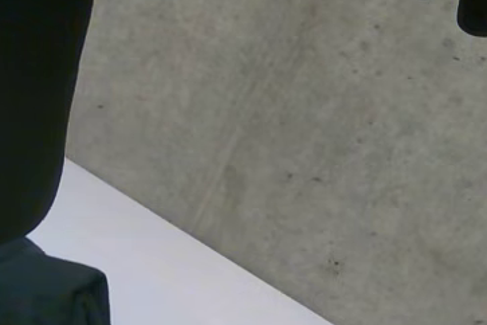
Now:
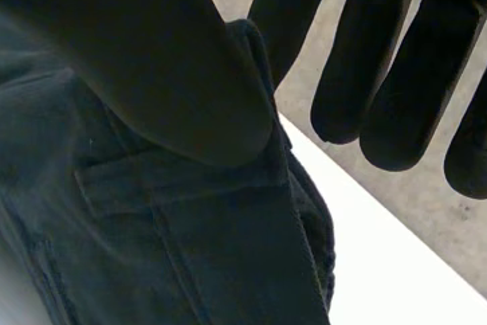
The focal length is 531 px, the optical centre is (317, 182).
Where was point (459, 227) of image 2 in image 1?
[333, 282]
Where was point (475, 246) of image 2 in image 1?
[351, 298]
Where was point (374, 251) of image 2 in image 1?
out of view
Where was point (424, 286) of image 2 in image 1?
out of view
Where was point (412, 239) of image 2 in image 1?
[289, 305]
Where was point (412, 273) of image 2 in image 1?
out of view
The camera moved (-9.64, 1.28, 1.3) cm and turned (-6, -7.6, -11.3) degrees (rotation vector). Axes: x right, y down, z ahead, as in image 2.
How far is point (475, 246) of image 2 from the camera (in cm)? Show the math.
Match in image 1: (351, 298)
Lens distortion: small
Without the rotation = (351, 298) rotated by (6, 7.6, 11.3) degrees = (403, 254)
Parallax in x = 403 − 475 = -72 px
Pixels from centre = 403 − 317 = 86 px
Depth = (focal length × move right − pixels from centre × move ahead) ÷ parallax = (531 × (-9.64) − 86 × 1.3) ÷ (-72) = (-5118.84 − 111.8) ÷ (-72) = -5230.64 ÷ (-72) = 72.6 cm
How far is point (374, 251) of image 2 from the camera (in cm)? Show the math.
Match in image 1: out of view, so can't triangulate
Depth by eye ≈ 64.6 cm
